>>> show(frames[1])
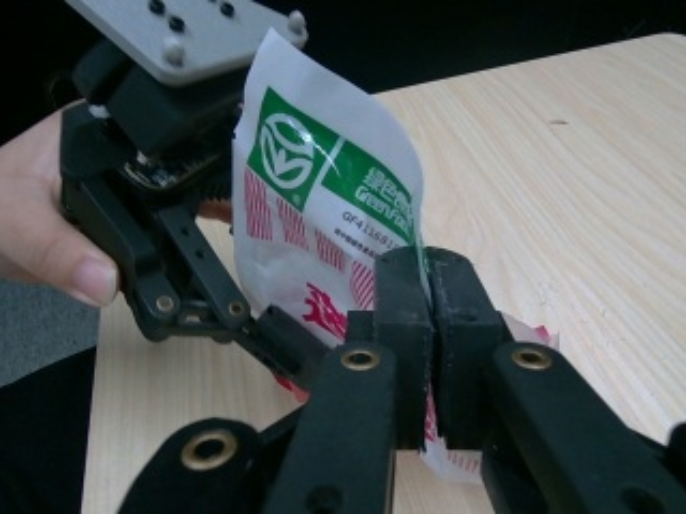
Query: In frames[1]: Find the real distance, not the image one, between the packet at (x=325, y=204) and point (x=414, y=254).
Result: The direct distance between the packet at (x=325, y=204) and point (x=414, y=254) works out to 2.5 centimetres.
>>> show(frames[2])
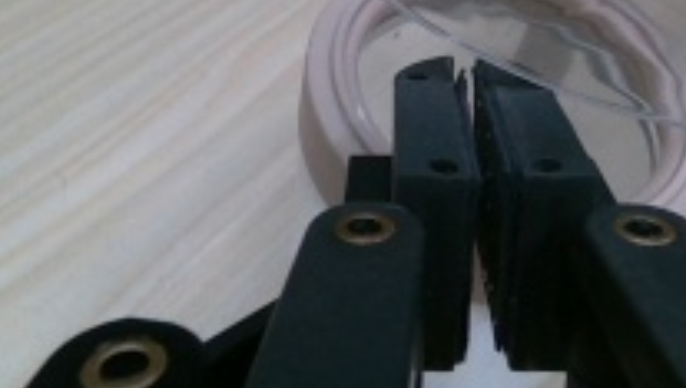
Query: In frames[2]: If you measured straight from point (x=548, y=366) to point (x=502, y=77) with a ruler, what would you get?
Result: Point (x=502, y=77) lies at a distance from point (x=548, y=366) of about 4.6 centimetres.
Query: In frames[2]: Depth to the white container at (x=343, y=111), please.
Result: The white container at (x=343, y=111) has a depth from the camera of 12.6 centimetres.
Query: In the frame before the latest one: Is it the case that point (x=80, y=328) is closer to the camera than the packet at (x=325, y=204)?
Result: No
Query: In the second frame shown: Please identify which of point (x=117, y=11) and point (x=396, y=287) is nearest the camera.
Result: Between point (x=396, y=287) and point (x=117, y=11), the nearer to the camera turns out to be point (x=396, y=287).
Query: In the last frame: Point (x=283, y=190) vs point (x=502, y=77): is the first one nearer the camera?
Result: No
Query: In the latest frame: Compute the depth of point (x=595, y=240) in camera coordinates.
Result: By my estimate, point (x=595, y=240) is 7.2 centimetres from the camera.
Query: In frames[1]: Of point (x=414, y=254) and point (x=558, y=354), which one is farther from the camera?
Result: Between point (x=558, y=354) and point (x=414, y=254), the more distant from the lens is point (x=414, y=254).
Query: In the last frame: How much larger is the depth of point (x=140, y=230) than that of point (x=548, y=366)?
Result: The extra depth of point (x=140, y=230) over point (x=548, y=366) is 12.8 centimetres.
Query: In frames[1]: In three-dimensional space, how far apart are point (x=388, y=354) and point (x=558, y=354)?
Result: The estimated distance from point (x=558, y=354) to point (x=388, y=354) is 2.6 centimetres.
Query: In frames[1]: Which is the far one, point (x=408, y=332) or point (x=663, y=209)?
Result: Given point (x=408, y=332) and point (x=663, y=209), the farther one from the lens is point (x=663, y=209).
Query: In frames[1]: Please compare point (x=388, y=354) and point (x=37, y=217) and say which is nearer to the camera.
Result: Of the two, point (x=388, y=354) and point (x=37, y=217), the one nearest the camera is point (x=388, y=354).
